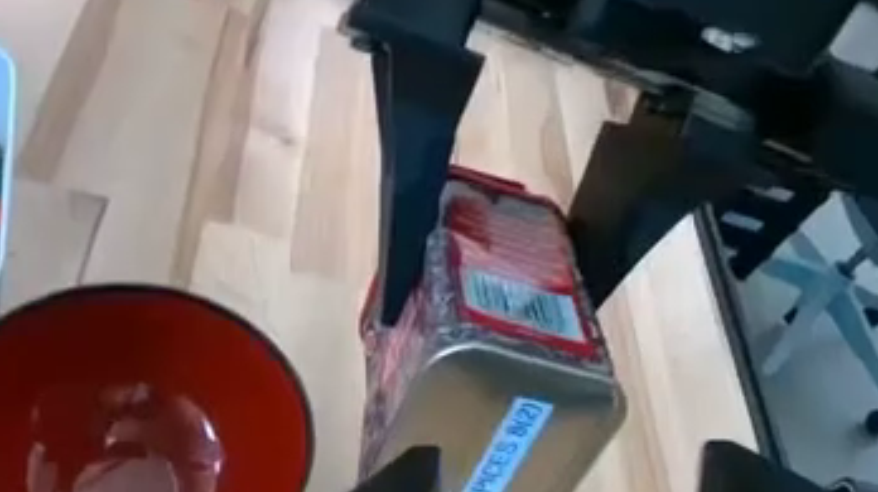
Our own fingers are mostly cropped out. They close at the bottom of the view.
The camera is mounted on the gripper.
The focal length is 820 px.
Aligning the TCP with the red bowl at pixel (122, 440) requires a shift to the left.
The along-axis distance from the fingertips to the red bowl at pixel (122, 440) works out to 6.4 in.
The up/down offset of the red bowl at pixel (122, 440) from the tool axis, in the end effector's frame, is 3.1 in down.
